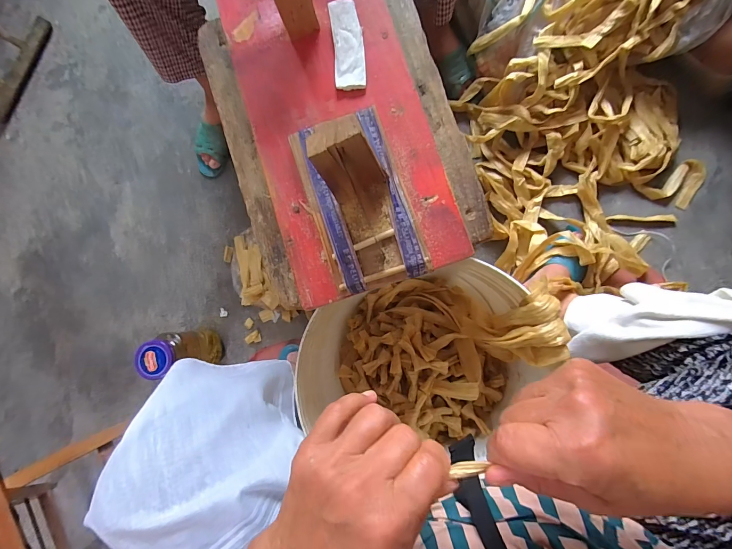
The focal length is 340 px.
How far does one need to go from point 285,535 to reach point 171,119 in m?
0.97

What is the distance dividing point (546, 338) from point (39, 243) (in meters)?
1.18

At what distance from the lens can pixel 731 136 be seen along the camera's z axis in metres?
0.69

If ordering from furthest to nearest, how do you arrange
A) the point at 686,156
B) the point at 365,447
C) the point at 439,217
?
the point at 686,156 → the point at 439,217 → the point at 365,447

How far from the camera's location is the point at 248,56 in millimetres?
359

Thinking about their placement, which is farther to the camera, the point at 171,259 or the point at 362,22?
the point at 171,259

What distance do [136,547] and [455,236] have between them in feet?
1.34

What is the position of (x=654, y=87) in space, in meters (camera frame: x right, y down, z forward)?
(0.579, -0.376, 0.685)

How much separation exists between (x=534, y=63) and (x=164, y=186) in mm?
865

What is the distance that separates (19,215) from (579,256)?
1.37 metres

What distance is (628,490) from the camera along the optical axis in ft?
0.56

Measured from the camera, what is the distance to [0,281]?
0.90 metres

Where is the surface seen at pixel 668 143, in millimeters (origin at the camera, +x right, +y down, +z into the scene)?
(602, -261, 679)

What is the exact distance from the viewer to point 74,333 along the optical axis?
84.5 cm

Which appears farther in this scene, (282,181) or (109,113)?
(109,113)

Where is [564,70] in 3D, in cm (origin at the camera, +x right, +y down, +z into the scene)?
(38.2, -39.2, 65.5)

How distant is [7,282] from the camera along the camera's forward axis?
2.947 feet

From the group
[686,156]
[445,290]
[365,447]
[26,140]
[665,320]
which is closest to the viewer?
[365,447]

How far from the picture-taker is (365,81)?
33.5cm

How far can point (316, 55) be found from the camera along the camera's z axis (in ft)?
1.14

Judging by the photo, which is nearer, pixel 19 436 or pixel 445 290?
pixel 445 290

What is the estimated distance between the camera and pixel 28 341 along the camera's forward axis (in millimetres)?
852

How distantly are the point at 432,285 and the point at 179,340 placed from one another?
19.62 inches
